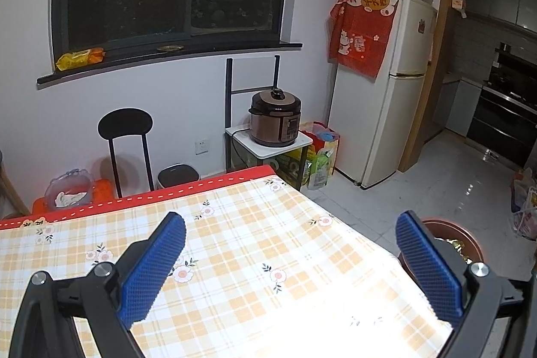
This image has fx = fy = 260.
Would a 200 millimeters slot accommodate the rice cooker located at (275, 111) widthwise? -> No
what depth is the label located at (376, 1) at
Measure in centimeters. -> Close to 142.0 centimeters.
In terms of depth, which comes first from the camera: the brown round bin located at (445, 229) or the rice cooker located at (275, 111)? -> That would be the brown round bin.
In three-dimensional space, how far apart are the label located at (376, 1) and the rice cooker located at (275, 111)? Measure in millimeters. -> Roughly 947 millimeters.
